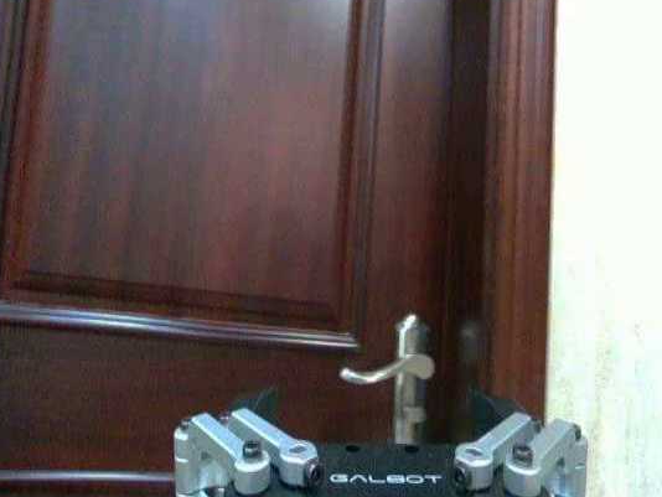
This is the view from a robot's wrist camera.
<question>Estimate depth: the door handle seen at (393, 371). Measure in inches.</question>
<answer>It's about 18.8 inches away.</answer>
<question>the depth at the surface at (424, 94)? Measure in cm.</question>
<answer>56.4 centimetres from the camera.</answer>
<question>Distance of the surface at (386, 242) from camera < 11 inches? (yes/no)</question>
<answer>No.</answer>
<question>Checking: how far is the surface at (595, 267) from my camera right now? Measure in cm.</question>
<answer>47.8 centimetres from the camera.</answer>
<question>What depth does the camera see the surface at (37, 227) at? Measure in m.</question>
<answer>It's about 0.471 metres away.</answer>
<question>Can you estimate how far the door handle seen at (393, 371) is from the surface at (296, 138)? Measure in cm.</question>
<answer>Just about 25.4 centimetres.</answer>
